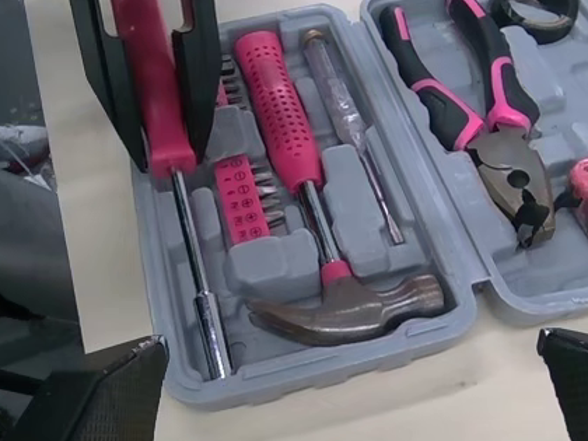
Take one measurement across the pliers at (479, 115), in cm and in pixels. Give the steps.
Real span ≈ 4.7 cm
Opposite edges: (438, 139), (524, 90)
Apparent span = √((524 - 438)² + (139 - 90)²) = 99 px
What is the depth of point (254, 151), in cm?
25.3
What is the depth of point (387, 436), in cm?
20.2
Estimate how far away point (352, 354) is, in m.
0.199
